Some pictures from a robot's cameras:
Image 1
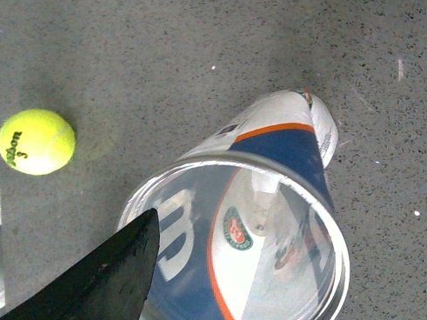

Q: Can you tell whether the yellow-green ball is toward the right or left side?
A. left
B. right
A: A
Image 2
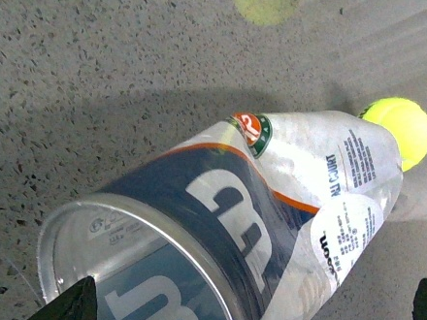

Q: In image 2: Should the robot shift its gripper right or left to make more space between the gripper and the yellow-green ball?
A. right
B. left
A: B
